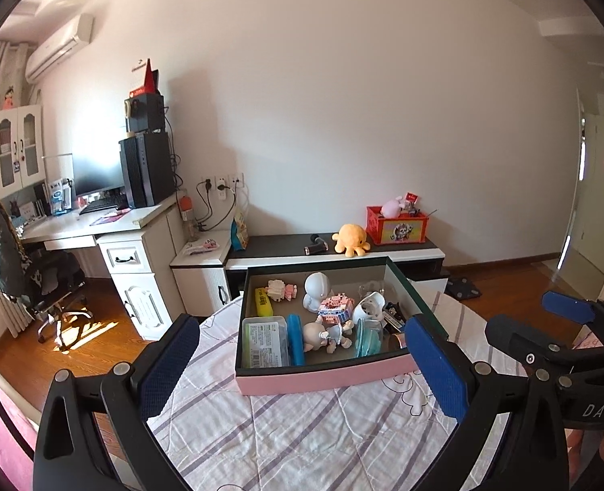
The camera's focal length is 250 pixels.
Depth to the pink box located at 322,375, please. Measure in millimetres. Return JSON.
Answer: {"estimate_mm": 263}
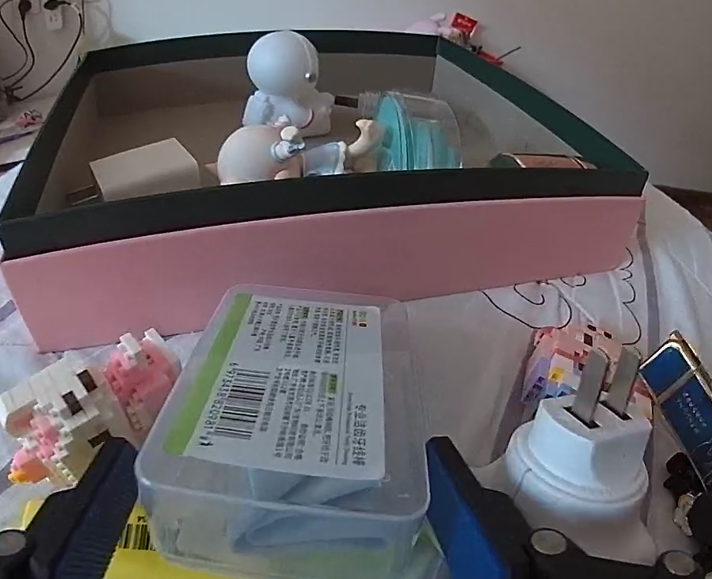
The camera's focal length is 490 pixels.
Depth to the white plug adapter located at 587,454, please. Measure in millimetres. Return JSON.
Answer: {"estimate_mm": 91}
